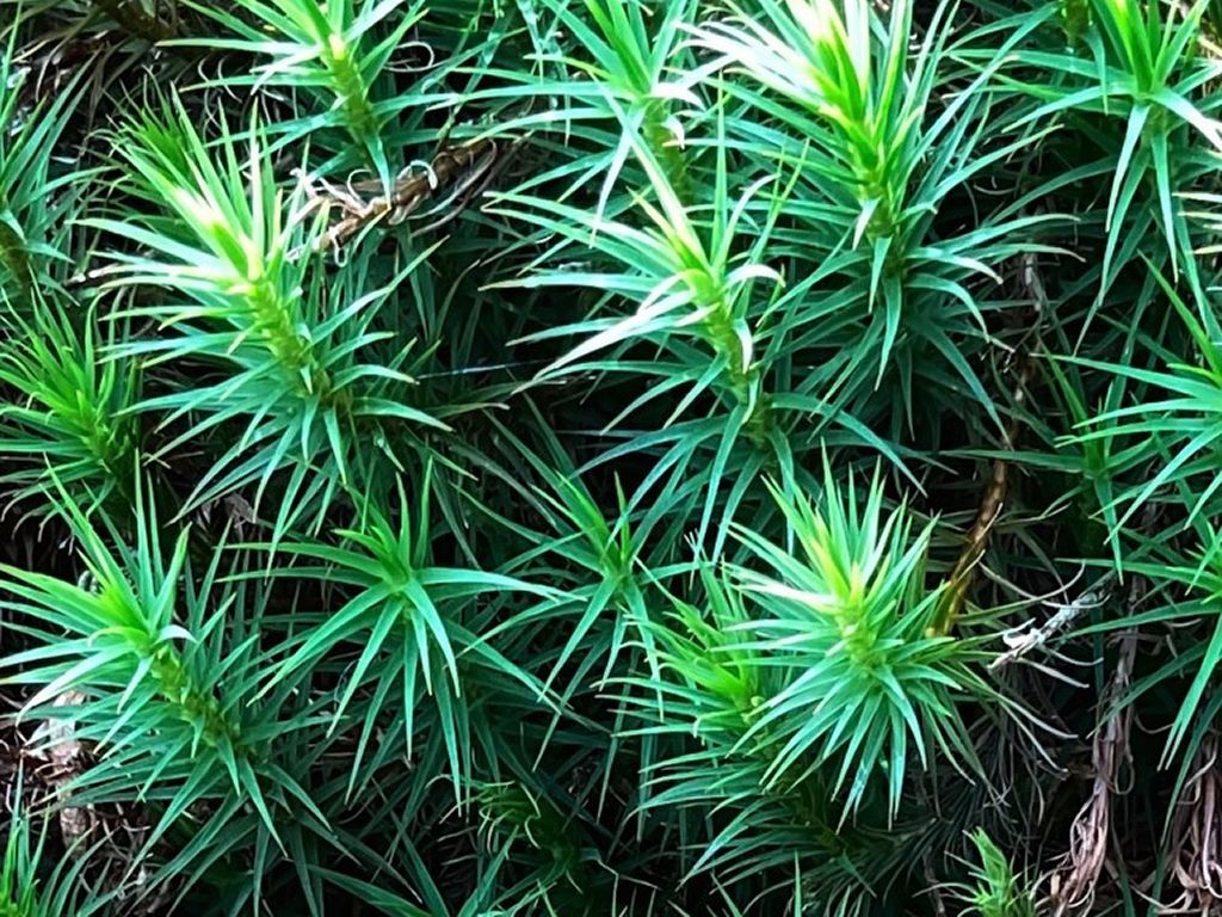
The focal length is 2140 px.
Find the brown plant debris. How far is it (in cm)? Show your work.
Pixel: (406, 192)
Edge pixels: (313, 246), (501, 155)
Size in pixels = √((501 − 313)² + (246 − 155)²) = 209 px
True size ≈ 1.3 cm
Depth = focal length × true size ÷ size in pixels = 2140 × 1.3 ÷ 209 = 13.3 cm
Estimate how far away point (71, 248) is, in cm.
14.1
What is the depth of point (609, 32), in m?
0.123
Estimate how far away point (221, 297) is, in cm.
12.5
